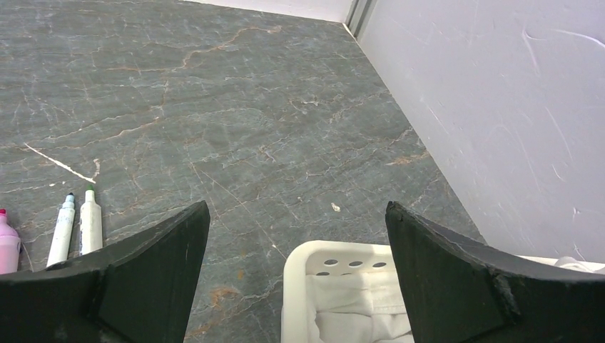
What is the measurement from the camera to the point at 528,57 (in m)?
0.289

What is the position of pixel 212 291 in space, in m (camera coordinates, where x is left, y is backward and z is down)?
(0.062, -0.214, 0.082)

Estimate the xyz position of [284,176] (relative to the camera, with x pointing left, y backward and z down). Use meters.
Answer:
(0.016, -0.292, 0.003)

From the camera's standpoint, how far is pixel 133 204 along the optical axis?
0.238 meters

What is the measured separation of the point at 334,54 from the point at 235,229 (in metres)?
0.330

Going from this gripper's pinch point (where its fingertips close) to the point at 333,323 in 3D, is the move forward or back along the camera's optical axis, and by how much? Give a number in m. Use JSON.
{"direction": "forward", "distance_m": 0.066}

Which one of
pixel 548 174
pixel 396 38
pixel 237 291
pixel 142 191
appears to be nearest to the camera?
pixel 237 291

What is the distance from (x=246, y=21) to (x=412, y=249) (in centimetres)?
45.1

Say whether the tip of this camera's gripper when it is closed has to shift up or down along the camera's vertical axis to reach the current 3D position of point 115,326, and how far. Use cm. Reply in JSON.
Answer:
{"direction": "down", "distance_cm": 2.0}

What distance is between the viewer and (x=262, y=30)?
1.503 feet

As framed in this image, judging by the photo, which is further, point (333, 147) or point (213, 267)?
point (333, 147)

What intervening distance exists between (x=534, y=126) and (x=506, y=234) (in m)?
0.113

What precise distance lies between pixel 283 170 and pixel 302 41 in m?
0.261

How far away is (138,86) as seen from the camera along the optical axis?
319mm

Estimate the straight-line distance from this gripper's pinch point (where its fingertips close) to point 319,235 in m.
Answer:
0.120

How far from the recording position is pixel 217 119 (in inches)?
12.48

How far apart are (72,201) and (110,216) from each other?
2.8cm

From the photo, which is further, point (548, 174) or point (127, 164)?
point (548, 174)

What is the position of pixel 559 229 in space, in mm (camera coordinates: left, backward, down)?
(-232, -275, 51)

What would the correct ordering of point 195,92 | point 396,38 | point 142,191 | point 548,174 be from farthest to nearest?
point 396,38, point 195,92, point 548,174, point 142,191

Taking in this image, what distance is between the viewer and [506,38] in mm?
306

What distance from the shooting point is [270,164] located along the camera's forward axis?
29.7cm

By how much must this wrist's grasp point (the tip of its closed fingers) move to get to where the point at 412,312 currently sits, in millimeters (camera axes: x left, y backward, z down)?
(-44, 34, 36)

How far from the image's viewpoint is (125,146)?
0.268 m

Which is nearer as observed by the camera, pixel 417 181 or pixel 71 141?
pixel 71 141

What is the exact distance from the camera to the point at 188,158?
0.278 metres

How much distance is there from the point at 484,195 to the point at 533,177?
0.056 metres
